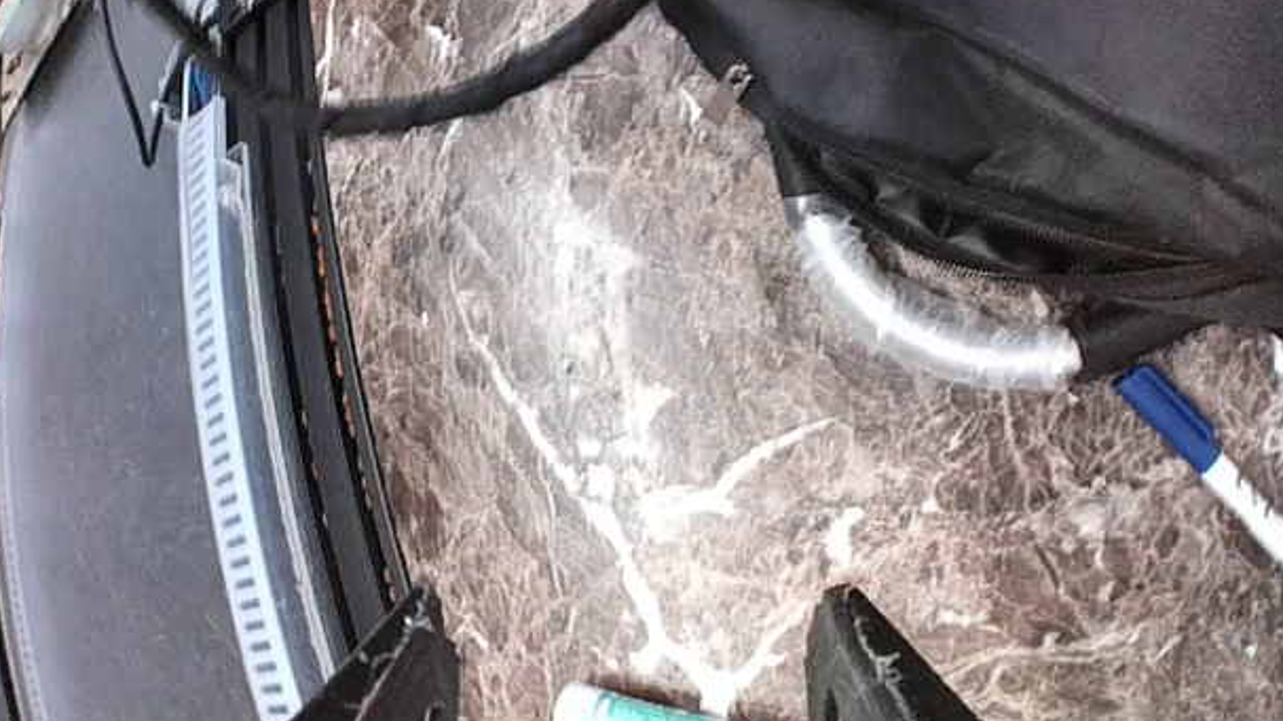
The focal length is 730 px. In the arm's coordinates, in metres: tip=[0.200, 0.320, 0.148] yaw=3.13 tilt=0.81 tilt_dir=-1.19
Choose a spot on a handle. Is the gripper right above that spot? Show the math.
Handle: at (903, 313)
Spot straight below the gripper: (795, 537)
Error right in the picture ≈ 0.038 m
Error up in the picture ≈ 0.066 m
Picture right, in the arm's axes = (cos(yaw), sin(yaw)) = (cos(3.13), sin(3.13)) = (-1.000, 0.012)
Picture up, in the arm's axes = (-sin(yaw), cos(yaw)) = (-0.012, -1.000)
Move = error right · picture right + error up · picture up = 0.038 · (-1.000, 0.012) + 0.066 · (-0.012, -1.000) = (-0.039, -0.066) m
Target = tip + move = (0.200, 0.320) + (-0.039, -0.066) = (0.161, 0.254) m
Distance to move = √((-0.039)² + (-0.066)²) = 0.077 m
Lined up (within 0.02 m)? 0.077 ≥ 0.02, so no
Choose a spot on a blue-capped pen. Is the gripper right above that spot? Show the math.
Blue-capped pen: at (1210, 461)
Spot straight below the gripper: (795, 537)
Error right in the picture ≈ 0.134 m
Error up in the picture ≈ 0.012 m
Picture right, in the arm's axes = (cos(yaw), sin(yaw)) = (cos(3.13), sin(3.13)) = (-1.000, 0.012)
Picture up, in the arm's axes = (-sin(yaw), cos(yaw)) = (-0.012, -1.000)
Move = error right · picture right + error up · picture up = 0.134 · (-1.000, 0.012) + 0.012 · (-0.012, -1.000) = (-0.134, -0.010) m
Target = tip + move = (0.200, 0.320) + (-0.134, -0.010) = (0.066, 0.310) m
Distance to move = √((-0.134)² + (-0.010)²) = 0.134 m
Lined up (within 0.02 m)? 0.134 ≥ 0.02, so no
